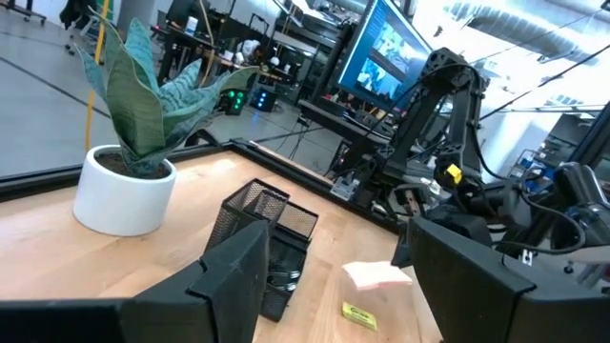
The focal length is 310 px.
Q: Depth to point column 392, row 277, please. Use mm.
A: It's 467mm away.
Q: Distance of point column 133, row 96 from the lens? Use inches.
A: Approximately 11.1in.
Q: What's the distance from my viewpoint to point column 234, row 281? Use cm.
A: Its depth is about 7.2cm.
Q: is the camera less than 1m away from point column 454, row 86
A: yes
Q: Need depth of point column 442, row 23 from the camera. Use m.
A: I'd estimate 4.399m.
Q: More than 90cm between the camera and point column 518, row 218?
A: no
